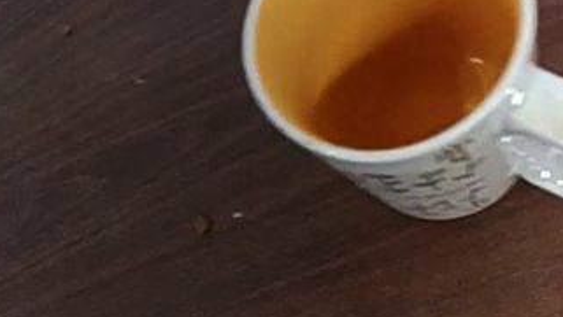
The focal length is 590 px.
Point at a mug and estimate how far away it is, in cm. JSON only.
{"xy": [391, 21], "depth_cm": 23.7}
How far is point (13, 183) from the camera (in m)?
0.36
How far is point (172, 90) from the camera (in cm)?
33.7
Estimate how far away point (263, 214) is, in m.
0.29
